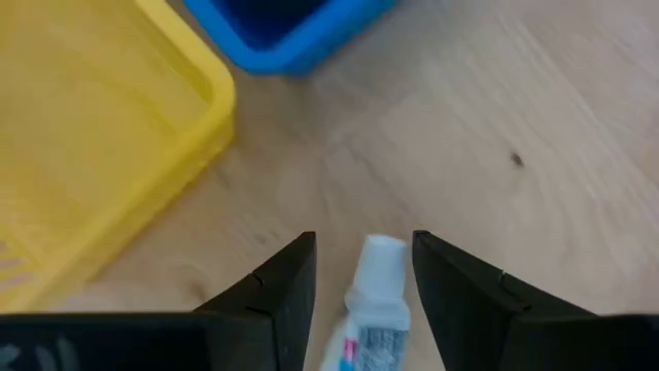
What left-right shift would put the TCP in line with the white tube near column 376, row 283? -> 0.5 cm to the right
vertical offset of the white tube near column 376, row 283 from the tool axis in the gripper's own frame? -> 1.8 cm down
